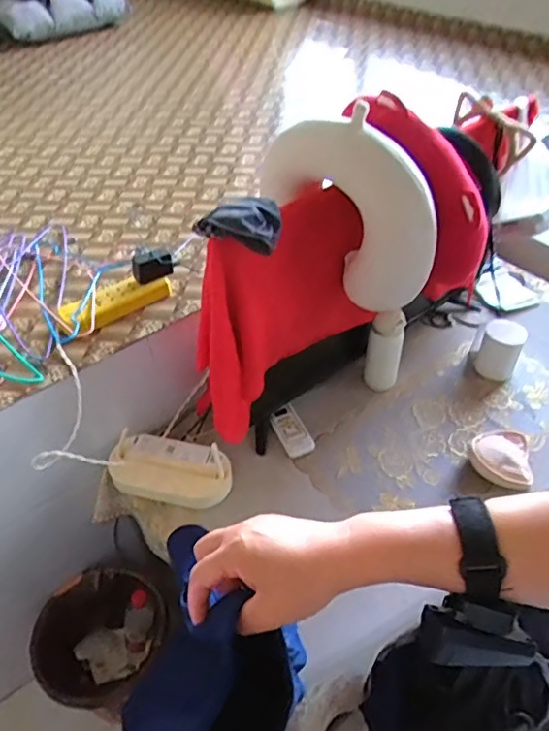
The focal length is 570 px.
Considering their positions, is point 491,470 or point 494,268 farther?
point 494,268

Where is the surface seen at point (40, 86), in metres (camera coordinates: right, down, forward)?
(-0.843, -1.004, 2.052)

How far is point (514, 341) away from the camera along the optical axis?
44.65 inches

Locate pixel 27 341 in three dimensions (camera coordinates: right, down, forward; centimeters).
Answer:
(-42.4, -4.1, 97.9)

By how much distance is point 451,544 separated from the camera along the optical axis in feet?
1.20

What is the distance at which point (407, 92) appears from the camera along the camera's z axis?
1.91 meters

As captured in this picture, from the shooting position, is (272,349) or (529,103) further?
(529,103)

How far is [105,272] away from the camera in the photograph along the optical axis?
113.0cm

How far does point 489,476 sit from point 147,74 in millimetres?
2020

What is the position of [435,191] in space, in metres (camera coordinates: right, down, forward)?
(0.240, -0.260, 0.851)

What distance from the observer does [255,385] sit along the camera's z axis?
95.7 centimetres

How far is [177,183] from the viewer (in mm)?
1440

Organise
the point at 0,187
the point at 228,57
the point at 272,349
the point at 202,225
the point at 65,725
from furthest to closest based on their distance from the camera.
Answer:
the point at 228,57
the point at 0,187
the point at 65,725
the point at 272,349
the point at 202,225

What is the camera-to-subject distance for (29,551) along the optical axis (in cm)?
127.8

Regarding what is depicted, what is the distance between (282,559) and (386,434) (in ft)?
2.50

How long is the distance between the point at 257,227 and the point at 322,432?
49.3 centimetres

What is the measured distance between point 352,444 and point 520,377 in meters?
0.39

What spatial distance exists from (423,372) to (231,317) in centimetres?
57.5

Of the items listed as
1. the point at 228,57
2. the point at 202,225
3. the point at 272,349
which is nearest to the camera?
the point at 202,225

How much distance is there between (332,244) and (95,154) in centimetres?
97.1

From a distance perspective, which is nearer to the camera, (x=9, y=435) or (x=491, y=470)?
(x=491, y=470)

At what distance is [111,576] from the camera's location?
1276 mm

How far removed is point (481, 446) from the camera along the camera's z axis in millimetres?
1017
